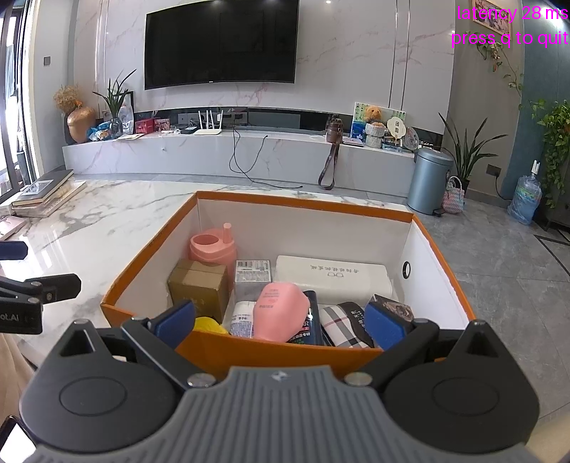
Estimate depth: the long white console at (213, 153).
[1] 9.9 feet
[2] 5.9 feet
2

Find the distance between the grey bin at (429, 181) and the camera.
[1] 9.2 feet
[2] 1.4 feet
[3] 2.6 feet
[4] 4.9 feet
4

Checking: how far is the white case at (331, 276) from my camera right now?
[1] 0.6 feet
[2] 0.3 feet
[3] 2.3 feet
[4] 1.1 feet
4

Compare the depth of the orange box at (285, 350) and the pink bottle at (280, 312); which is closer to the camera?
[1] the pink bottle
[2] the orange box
2

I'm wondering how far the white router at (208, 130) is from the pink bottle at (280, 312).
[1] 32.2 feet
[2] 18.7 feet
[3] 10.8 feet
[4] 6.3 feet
4

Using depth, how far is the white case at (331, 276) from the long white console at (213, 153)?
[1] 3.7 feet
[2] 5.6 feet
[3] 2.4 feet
2

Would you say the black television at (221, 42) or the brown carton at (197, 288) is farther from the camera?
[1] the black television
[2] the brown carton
1

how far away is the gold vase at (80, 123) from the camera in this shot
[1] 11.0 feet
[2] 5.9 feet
2

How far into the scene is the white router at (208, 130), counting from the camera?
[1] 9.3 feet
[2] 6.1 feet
2

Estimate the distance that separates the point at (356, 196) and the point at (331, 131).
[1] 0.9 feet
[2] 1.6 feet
2

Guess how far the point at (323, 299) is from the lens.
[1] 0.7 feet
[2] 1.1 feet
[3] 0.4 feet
2

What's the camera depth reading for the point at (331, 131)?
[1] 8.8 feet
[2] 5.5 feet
2

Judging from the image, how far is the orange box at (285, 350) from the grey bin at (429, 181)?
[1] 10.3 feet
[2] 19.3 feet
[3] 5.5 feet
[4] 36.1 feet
3

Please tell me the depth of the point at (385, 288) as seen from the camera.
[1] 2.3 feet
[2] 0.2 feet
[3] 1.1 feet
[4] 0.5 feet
3

